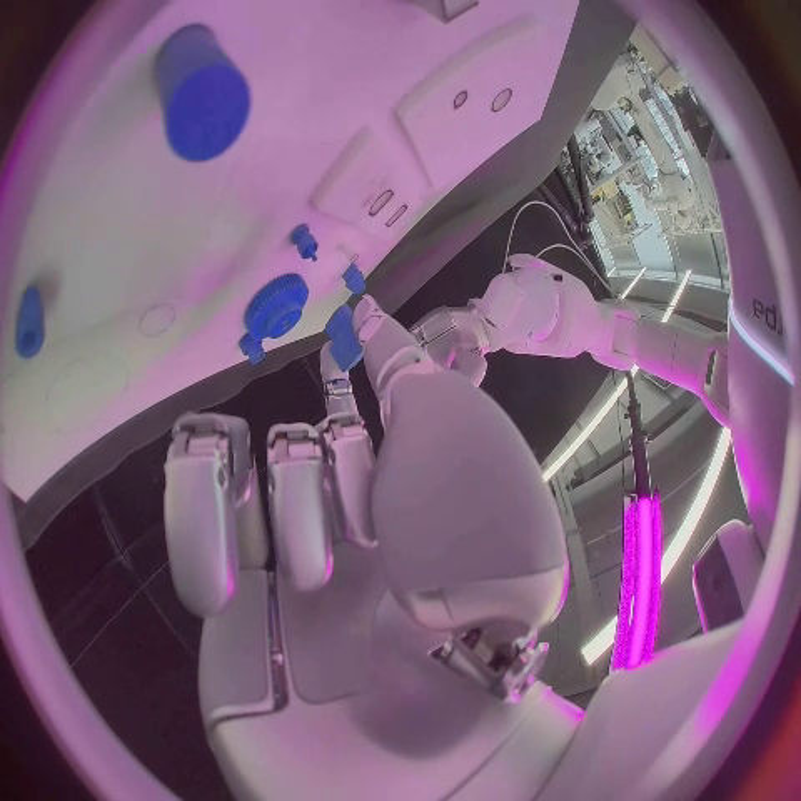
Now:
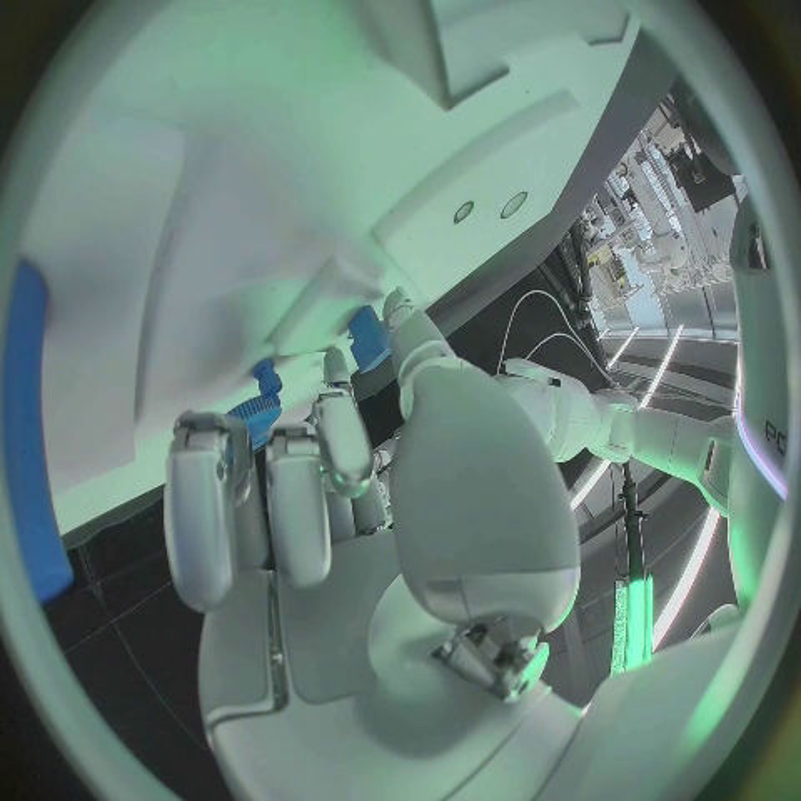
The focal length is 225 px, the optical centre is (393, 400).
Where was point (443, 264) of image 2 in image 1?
[446, 151]
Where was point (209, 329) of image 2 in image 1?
[271, 170]
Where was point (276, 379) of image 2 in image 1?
[312, 240]
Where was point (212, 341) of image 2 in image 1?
[270, 185]
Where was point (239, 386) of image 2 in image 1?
[277, 253]
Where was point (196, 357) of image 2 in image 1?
[254, 199]
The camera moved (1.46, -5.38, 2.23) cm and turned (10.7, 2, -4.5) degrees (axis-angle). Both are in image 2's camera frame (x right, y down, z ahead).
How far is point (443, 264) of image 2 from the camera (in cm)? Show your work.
Match in image 1: (446, 151)
Lens distortion: too large to triangulate
Estimated depth ≈ 14.3 cm
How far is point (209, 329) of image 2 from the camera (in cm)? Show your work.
Match in image 1: (271, 170)
Lens distortion: too large to triangulate
Estimated depth ≈ 6.5 cm
